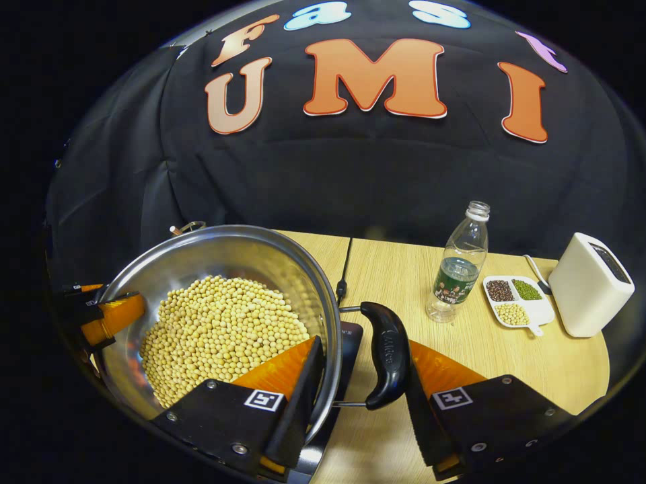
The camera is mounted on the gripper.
Question: depth from camera for pixel (x=525, y=310)
Use millimetres. Just the number.
Answer: 252

Question: depth from camera for pixel (x=457, y=211)
Use millimetres. Just the number.
Answer: 511

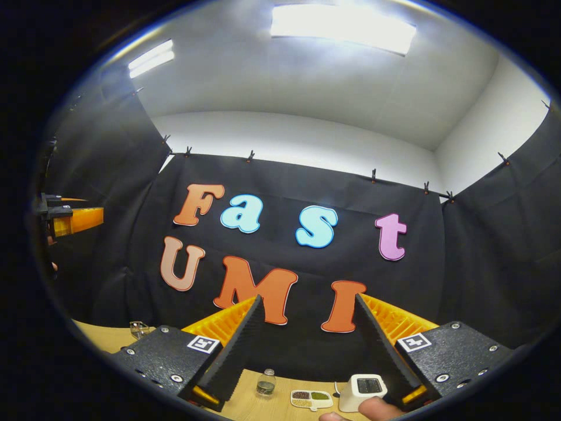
Question: depth from camera for pixel (x=342, y=287)
Use millimetres. Just the number.
Answer: 719

Question: depth from camera for pixel (x=291, y=189)
Use millimetres. Just the number.
Answer: 1043

